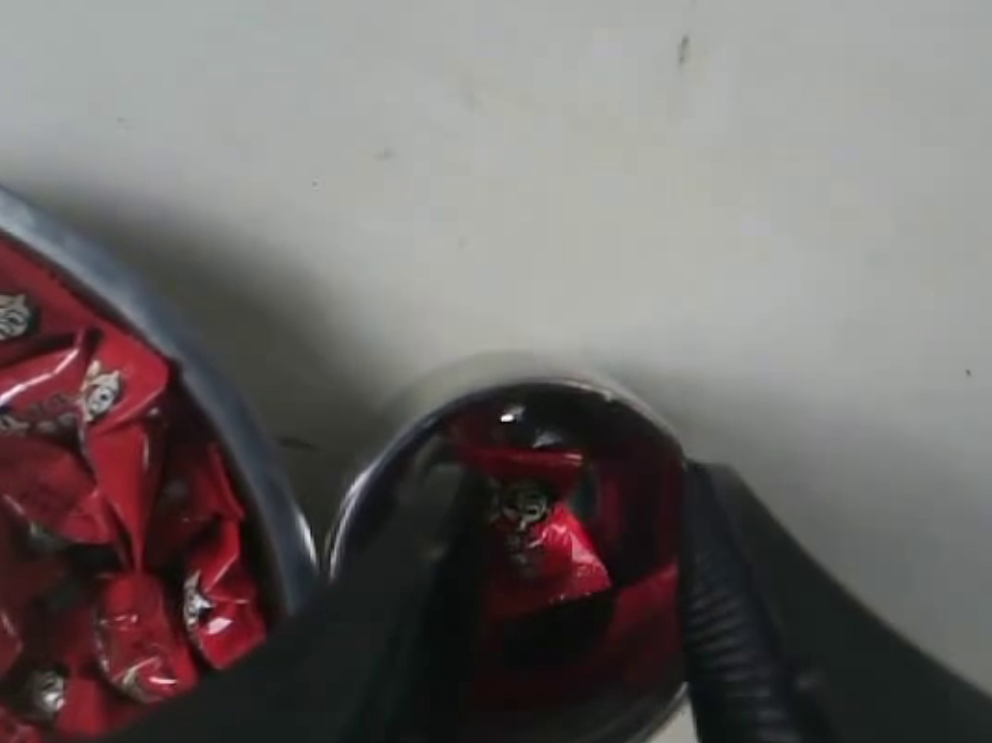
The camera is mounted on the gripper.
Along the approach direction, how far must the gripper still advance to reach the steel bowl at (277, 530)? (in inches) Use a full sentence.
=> The forward distance from the fingertips along the tool axis to the steel bowl at (277, 530) is 2 inches.
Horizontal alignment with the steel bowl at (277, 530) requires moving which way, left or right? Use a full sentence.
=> To bring the tool in line with the steel bowl at (277, 530), nudge it left.
